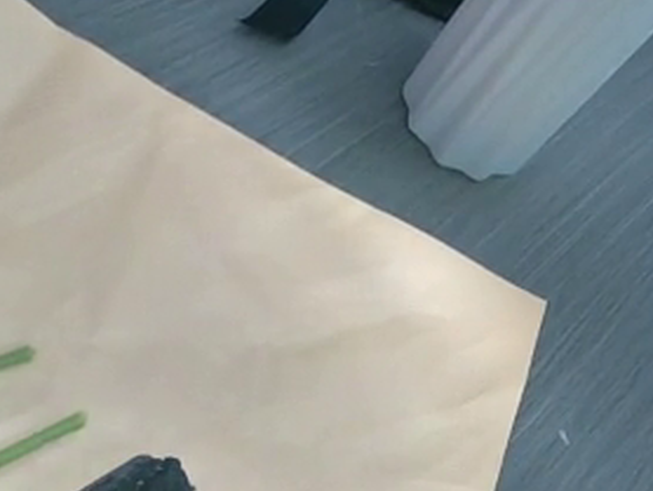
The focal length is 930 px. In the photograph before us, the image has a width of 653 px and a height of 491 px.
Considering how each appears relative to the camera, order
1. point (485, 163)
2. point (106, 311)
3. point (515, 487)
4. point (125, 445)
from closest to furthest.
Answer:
point (125, 445)
point (106, 311)
point (515, 487)
point (485, 163)

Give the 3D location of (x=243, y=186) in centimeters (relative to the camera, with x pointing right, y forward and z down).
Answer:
(-3.8, 45.5, -2.7)

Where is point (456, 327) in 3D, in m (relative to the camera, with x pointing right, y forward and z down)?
(0.066, 0.464, 0.042)

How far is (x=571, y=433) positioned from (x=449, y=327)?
3.38 inches

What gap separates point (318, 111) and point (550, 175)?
5.77 inches

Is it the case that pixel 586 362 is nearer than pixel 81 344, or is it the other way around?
pixel 81 344

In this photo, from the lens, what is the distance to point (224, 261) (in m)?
0.435

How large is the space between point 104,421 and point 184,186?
4.66 inches

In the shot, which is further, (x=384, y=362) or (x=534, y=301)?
(x=534, y=301)

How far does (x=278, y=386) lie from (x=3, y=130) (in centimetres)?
16.0

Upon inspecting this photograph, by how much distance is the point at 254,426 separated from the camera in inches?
15.84

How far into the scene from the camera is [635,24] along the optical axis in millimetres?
417

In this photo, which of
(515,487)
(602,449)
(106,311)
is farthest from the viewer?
(602,449)

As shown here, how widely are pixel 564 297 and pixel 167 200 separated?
22.0cm

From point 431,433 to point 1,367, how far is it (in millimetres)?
189

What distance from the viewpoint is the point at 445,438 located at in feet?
1.421

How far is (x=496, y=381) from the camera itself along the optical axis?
0.459 m

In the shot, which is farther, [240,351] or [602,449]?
[602,449]

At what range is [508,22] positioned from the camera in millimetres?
442

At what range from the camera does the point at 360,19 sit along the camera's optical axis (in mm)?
547

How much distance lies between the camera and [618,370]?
0.495m

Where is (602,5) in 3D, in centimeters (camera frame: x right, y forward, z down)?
(12.1, 40.7, -10.5)

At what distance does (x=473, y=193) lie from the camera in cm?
51.6
